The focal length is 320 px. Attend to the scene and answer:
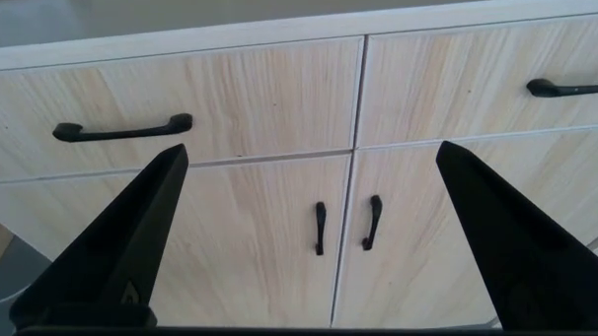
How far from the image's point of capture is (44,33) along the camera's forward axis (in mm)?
249

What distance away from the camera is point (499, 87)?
326mm

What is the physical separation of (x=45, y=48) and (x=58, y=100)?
0.134ft

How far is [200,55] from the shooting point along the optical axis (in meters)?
0.24

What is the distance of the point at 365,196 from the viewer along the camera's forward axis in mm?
446

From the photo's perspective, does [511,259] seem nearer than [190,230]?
Yes

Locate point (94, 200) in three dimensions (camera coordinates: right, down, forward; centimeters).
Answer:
(-24.1, 3.8, 37.1)

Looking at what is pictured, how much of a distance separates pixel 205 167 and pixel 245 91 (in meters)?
0.11

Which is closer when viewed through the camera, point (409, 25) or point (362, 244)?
point (409, 25)

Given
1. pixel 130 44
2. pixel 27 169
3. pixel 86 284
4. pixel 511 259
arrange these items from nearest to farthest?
pixel 86 284 → pixel 511 259 → pixel 130 44 → pixel 27 169

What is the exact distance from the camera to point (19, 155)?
11.64 inches

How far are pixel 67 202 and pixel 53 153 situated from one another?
0.315 feet

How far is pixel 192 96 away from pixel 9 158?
0.19 metres

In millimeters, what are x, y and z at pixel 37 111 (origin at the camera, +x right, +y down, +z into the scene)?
(-218, -47, 260)

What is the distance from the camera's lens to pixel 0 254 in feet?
3.97

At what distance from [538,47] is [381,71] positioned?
14.5cm

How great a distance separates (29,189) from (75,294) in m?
0.37

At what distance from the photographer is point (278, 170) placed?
14.70 inches

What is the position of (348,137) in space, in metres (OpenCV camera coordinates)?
(0.053, -0.032, 0.344)

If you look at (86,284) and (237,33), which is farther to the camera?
(237,33)

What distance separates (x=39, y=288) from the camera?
62mm

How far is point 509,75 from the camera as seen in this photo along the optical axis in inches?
12.42

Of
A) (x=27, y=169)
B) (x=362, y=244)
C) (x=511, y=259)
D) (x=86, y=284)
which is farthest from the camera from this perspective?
(x=362, y=244)
